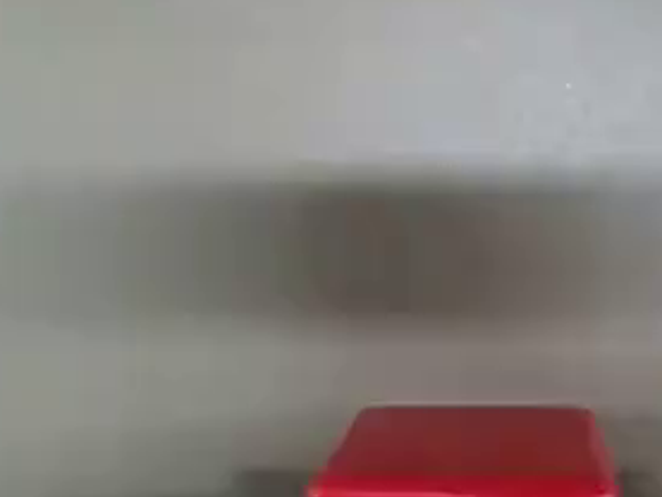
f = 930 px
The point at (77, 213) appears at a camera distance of 19.9 cm.
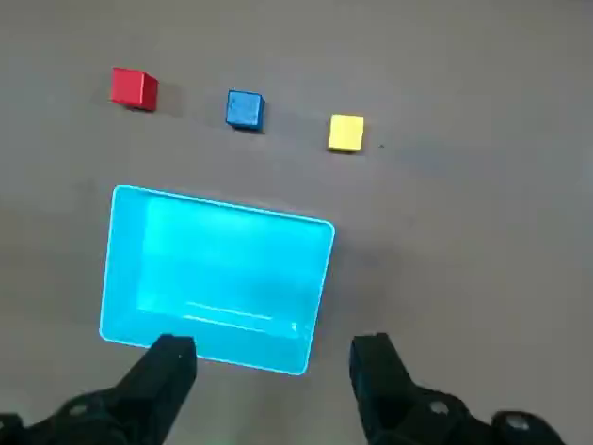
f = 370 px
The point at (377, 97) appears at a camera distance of 58.4 cm.
